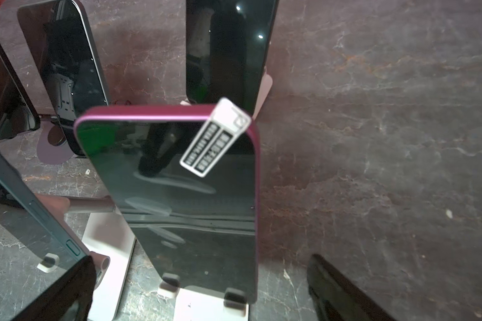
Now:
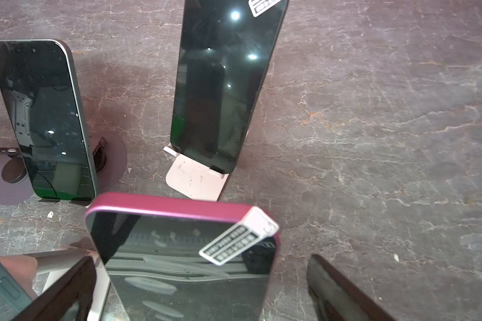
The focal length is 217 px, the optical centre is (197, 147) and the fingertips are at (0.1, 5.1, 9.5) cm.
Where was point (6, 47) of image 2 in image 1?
[30, 11]
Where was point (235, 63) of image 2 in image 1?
out of view
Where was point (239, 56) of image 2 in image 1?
out of view
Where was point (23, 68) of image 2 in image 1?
[48, 34]
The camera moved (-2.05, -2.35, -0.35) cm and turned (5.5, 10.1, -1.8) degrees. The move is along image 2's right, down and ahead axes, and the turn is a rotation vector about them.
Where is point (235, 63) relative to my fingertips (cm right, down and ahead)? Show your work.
In image 1: out of view, so can't triangulate
Estimated depth ≈ 16.0 cm
Right of the camera ≈ 2.8 cm
Down from the camera ≈ -5.8 cm
From the fingertips = (right, down, depth) - fingertips = (2.8, -5.8, 16.0) - (0.1, 5.1, 9.5) = (2.7, -10.9, 6.5) cm
Is that point where the fingertips would close? no
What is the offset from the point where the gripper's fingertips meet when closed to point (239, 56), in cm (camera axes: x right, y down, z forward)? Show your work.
In image 1: out of view, so can't triangulate
Estimated depth ≈ 15.7 cm
Right of the camera ≈ 3.0 cm
Down from the camera ≈ -6.1 cm
From the fingertips = (right, down, depth) - fingertips = (3.0, -6.1, 15.7) - (0.1, 5.1, 9.5) = (2.9, -11.2, 6.2) cm
Is that point where the fingertips would close? no
